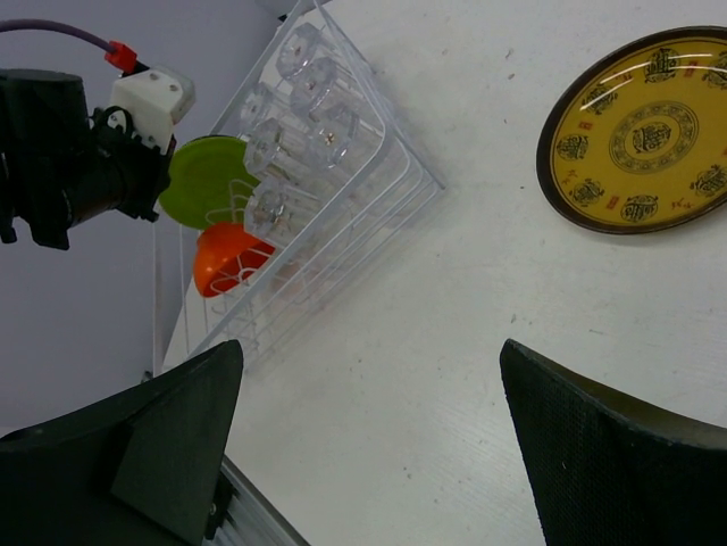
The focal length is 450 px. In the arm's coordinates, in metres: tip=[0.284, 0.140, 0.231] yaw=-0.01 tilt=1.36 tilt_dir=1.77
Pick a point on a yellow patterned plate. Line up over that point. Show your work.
Yellow patterned plate: at (632, 147)
Going straight down, the gripper lands at: (599, 399)
Offset right in the picture ~ 0.057 m
Offset up in the picture ~ 0.169 m
Picture right, in the arm's axes = (cos(yaw), sin(yaw)) = (cos(-0.01), sin(-0.01)) = (1.000, -0.010)
Picture up, in the arm's axes = (-sin(yaw), cos(yaw)) = (0.010, 1.000)
Move = offset right * picture right + offset up * picture up = 0.057 * (1.000, -0.010) + 0.169 * (0.010, 1.000) = (0.059, 0.168) m
New position = tip + move = (0.284, 0.140) + (0.059, 0.168) = (0.343, 0.308) m
Length of the move = sqrt(0.059**2 + 0.168**2) = 0.178 m
Lined up to begin with (within 0.02 m)? 0.178 >= 0.02, so no
